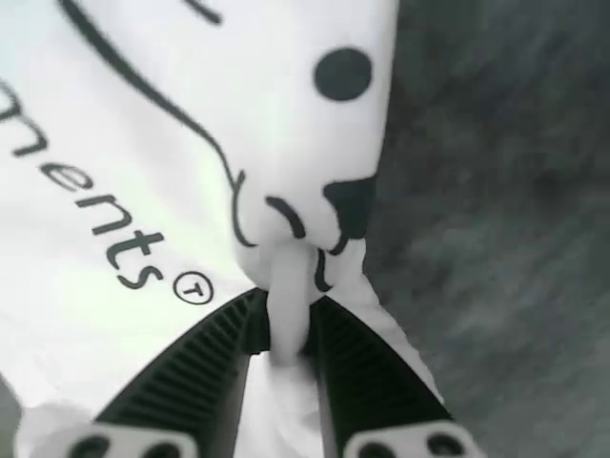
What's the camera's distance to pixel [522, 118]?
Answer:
roughly 120 mm
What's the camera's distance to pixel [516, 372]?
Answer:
roughly 173 mm
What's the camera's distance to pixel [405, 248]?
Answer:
roughly 145 mm
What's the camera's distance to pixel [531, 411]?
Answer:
roughly 184 mm
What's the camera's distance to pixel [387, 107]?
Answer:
roughly 118 mm
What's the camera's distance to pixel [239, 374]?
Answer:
roughly 98 mm
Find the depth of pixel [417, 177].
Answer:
roughly 131 mm
